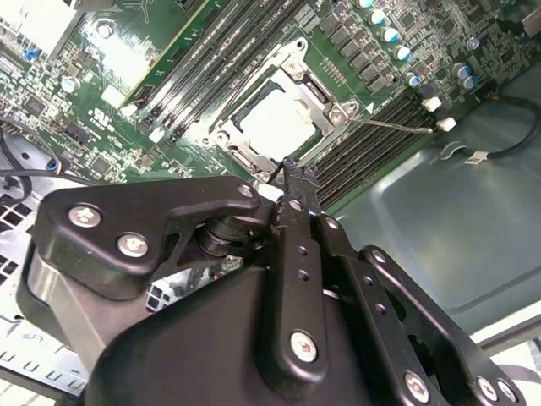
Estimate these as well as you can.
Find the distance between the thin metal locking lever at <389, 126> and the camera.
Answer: 24 centimeters.
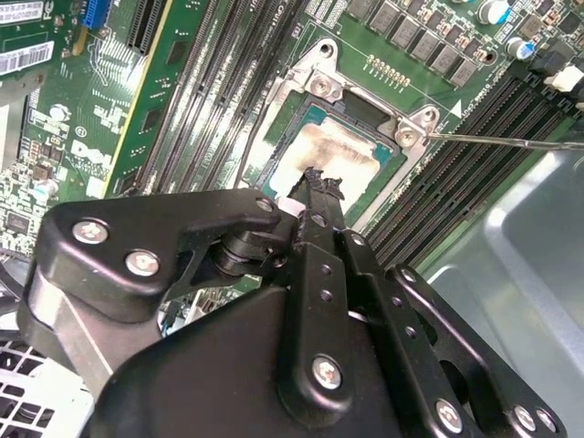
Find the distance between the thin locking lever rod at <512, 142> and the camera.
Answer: 12 centimeters.
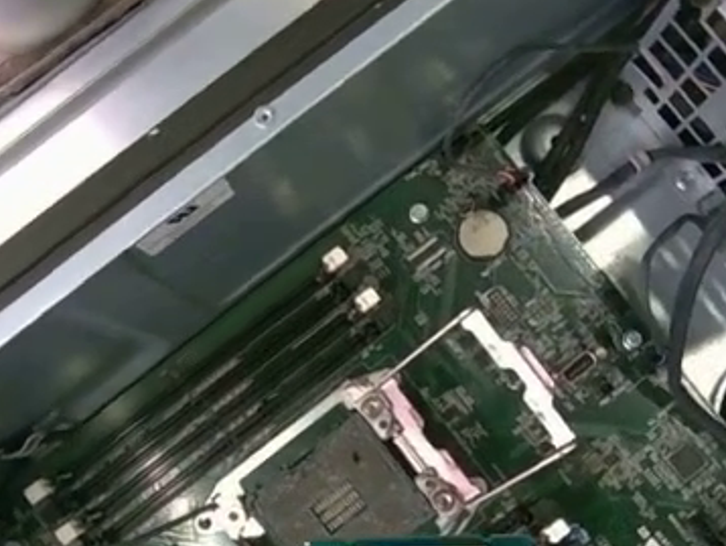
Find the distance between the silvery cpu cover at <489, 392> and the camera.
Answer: 32 centimeters.
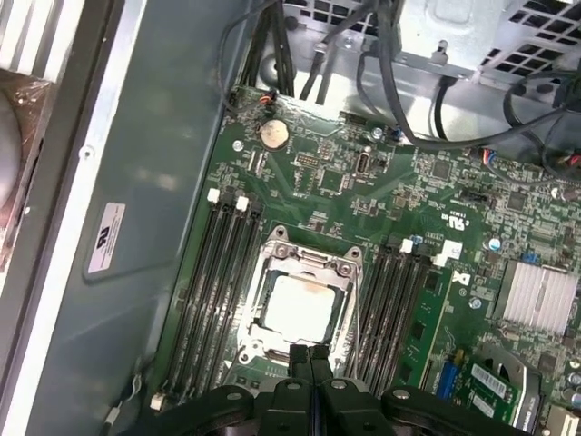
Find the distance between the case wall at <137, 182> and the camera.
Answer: 16 centimeters.
